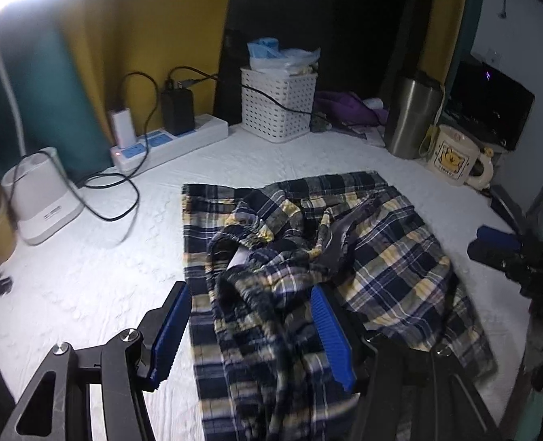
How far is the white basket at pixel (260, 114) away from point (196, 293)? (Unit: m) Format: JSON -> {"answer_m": 0.303}
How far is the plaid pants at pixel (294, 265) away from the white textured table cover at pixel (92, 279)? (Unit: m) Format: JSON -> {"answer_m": 0.188}
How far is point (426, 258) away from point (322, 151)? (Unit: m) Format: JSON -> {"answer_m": 0.249}
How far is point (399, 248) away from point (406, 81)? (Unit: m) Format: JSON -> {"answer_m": 0.299}
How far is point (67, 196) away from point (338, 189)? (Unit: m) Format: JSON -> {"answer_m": 0.338}
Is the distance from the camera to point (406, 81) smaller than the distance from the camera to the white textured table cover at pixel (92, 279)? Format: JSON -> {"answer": false}
